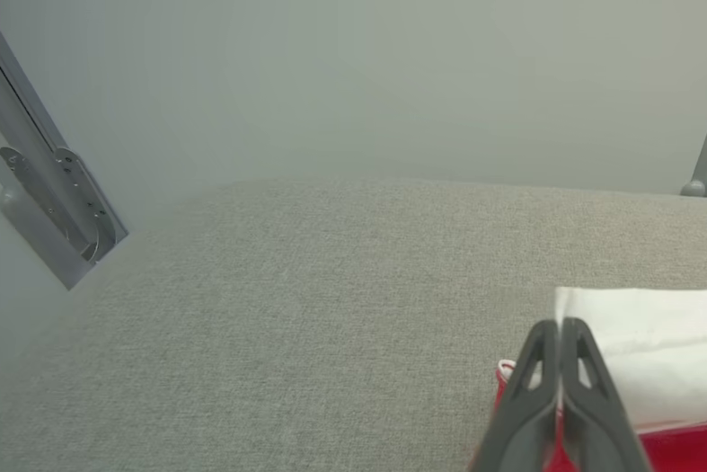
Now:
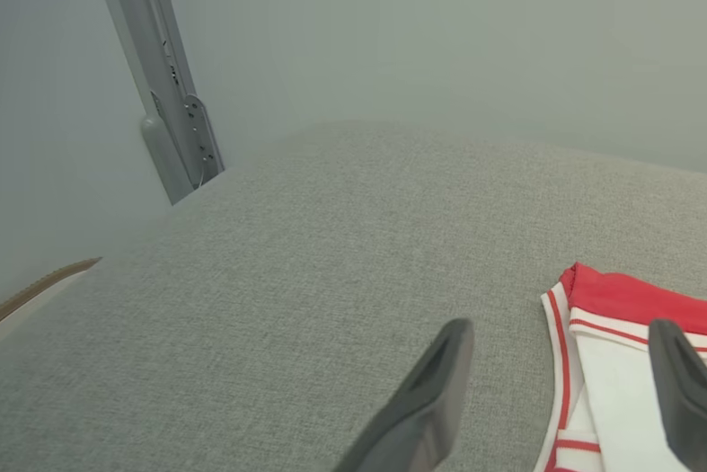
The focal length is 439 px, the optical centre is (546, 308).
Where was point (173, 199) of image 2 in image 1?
[61, 274]
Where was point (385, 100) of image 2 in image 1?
[288, 127]
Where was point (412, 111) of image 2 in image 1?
[321, 135]
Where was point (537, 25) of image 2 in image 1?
[450, 23]
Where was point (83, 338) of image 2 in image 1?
out of view
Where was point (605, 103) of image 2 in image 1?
[542, 105]
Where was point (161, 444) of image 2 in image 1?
out of view
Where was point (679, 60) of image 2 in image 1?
[621, 48]
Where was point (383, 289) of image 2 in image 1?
out of view
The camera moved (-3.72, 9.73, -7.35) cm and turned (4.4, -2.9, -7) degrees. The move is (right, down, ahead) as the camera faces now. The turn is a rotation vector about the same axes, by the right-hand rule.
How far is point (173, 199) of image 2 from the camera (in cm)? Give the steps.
Match in image 1: (61, 274)
Lens distortion: too large to triangulate
Depth by eye ≈ 70.0 cm
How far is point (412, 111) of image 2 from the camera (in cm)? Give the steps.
Match in image 1: (321, 135)
Lens distortion: small
Without the rotation = (321, 135) rotated by (-4.4, 2.9, 7) degrees = (374, 153)
Parallax in y = 153 - 111 = 42 px
Pixels from centre = 153 - 308 = -155 px
Depth = (focal length × move down - pixels from centre × move ahead) / parallax = (439 × 9.73 - (-155) × (-7.35)) / 42 = (4271.47 - 1139.25) / 42 = 3132.22 / 42 = 74.6 cm
